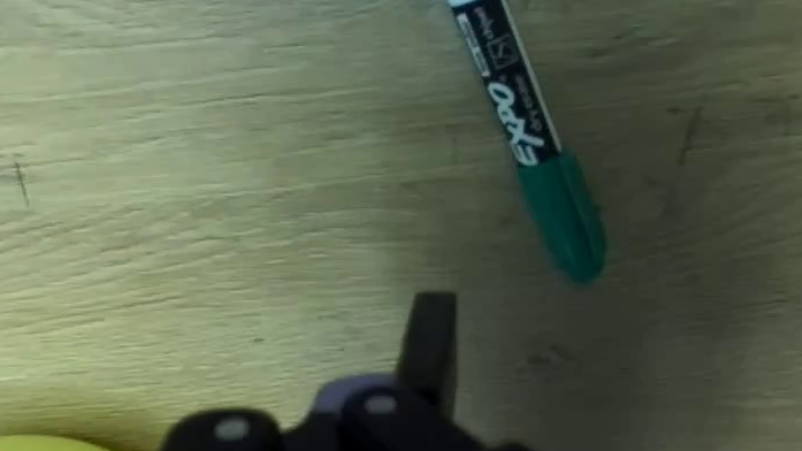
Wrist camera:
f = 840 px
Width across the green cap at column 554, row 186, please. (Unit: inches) 0.9 in
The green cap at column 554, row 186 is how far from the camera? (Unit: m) 0.302 m
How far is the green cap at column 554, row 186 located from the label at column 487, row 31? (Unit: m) 0.060 m
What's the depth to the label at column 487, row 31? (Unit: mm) 277 mm
